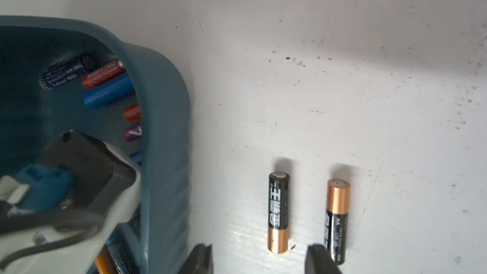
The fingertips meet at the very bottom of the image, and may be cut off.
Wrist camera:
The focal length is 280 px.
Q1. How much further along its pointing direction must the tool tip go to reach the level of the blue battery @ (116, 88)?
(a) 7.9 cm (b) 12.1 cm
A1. b

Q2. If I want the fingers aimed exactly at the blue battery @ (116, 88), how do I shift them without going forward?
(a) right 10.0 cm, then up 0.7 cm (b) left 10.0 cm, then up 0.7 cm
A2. b

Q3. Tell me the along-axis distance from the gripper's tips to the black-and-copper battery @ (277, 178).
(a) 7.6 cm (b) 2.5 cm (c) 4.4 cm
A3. a

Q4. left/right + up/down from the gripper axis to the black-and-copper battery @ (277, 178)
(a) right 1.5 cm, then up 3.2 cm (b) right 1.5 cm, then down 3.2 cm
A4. b

